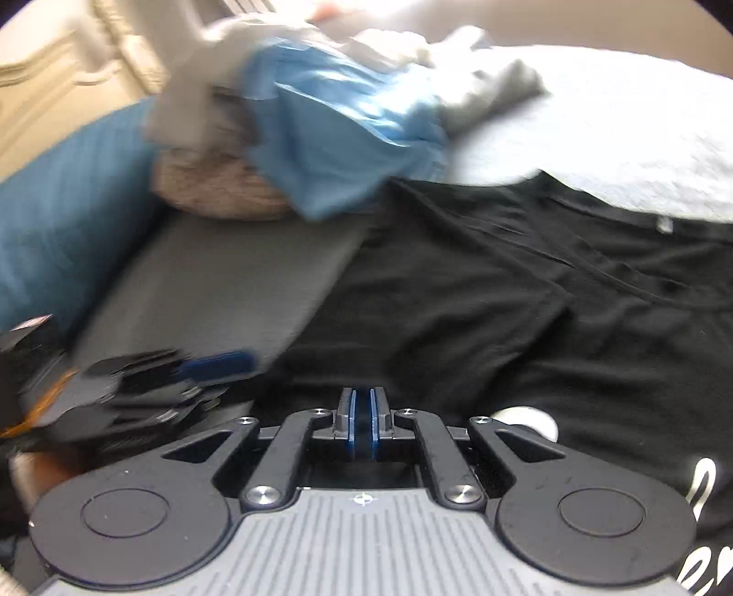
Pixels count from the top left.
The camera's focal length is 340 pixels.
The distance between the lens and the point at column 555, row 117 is 0.258 m.
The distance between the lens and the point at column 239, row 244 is 0.285 m.
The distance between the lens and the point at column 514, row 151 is 0.243 m.
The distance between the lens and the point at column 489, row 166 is 0.242 m.
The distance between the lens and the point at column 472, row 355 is 0.164 m.
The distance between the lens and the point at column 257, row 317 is 0.230 m.
